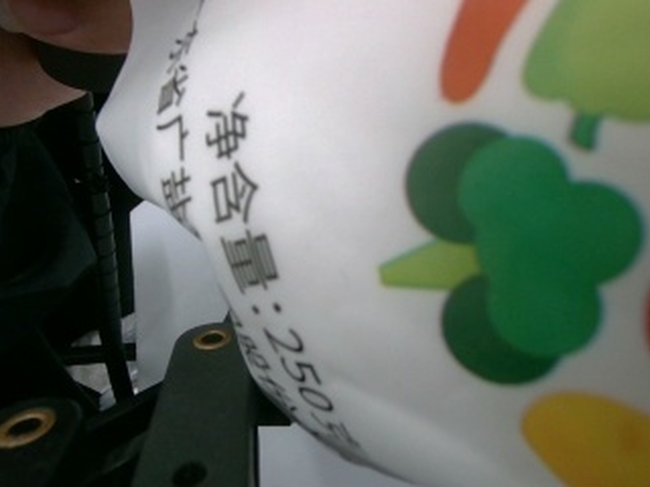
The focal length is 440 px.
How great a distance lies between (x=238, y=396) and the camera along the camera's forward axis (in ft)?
0.269

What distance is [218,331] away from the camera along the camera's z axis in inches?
4.06

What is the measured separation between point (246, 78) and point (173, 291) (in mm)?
241

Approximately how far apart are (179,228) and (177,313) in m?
0.085

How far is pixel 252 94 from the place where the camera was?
61mm

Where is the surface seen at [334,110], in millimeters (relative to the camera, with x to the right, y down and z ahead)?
(1, -16, 54)

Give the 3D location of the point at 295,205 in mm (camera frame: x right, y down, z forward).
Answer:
(-4, -5, 59)

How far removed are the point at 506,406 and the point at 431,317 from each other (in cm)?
1.4

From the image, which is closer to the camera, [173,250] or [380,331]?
[380,331]

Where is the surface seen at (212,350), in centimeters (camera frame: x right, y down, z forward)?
(-2.4, 2.3, 9.6)

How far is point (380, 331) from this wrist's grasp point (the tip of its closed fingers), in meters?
0.055

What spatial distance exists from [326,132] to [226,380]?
0.054 m

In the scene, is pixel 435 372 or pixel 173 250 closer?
pixel 435 372

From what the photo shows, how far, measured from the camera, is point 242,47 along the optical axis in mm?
62

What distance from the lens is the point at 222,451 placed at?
0.228ft

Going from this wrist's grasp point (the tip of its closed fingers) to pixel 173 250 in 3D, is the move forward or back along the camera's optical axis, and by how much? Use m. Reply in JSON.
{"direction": "forward", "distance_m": 0.201}

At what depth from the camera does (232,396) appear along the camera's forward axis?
0.082 m

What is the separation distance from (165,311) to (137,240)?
0.103m

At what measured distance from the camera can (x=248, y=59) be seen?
0.061 meters

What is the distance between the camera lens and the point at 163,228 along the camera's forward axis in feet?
1.124

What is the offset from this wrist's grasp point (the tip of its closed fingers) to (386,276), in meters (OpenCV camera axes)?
(-0.007, -0.002, -0.058)

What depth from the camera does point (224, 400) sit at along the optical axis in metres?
0.081

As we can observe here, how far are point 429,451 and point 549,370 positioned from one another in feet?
0.074
